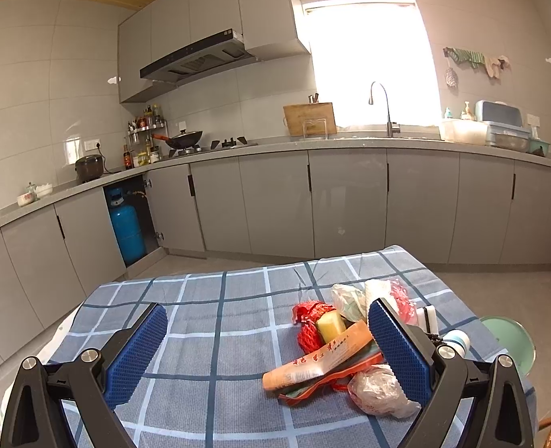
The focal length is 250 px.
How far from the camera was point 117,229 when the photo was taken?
161.6 centimetres

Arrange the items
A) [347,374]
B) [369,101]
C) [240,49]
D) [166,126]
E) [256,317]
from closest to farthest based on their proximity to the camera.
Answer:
[347,374] → [256,317] → [369,101] → [240,49] → [166,126]

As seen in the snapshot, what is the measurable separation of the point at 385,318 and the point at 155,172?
192.0 centimetres

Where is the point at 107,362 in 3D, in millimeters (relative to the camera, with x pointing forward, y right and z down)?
(60, -57, 47)

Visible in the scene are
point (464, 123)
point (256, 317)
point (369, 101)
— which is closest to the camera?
point (256, 317)

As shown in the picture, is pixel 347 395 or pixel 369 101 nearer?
pixel 347 395

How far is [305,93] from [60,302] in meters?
2.21

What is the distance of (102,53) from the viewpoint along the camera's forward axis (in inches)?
60.06

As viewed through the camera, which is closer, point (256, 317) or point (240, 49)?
point (256, 317)

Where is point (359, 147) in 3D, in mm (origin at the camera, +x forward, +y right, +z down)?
(1199, 437, -400)

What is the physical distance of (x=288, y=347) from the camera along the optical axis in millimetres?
374

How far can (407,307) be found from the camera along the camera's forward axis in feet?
1.06

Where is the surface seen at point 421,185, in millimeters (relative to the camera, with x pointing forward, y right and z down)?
(1143, 775, -209)

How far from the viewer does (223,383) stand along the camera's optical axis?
0.31m

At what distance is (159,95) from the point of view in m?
2.08

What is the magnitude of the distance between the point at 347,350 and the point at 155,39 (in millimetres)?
2449

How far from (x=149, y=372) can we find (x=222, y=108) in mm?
2070

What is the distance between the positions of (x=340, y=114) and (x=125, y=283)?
5.595ft

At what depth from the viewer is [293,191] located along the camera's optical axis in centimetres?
141.1

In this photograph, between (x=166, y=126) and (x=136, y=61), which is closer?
(x=136, y=61)

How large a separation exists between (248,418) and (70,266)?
1493 millimetres

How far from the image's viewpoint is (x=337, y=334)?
331 millimetres

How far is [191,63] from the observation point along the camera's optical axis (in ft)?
5.29
